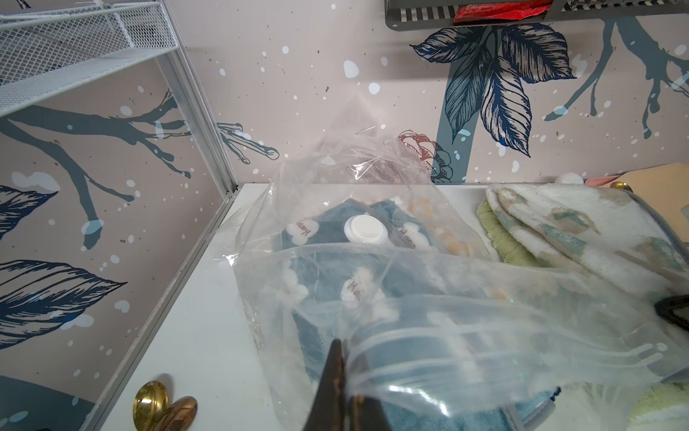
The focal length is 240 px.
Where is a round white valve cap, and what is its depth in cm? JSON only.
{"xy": [364, 229], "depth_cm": 36.9}
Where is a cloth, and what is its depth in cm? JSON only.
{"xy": [585, 229], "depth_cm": 38.4}
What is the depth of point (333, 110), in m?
0.553
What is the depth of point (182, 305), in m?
0.411
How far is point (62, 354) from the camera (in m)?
0.323
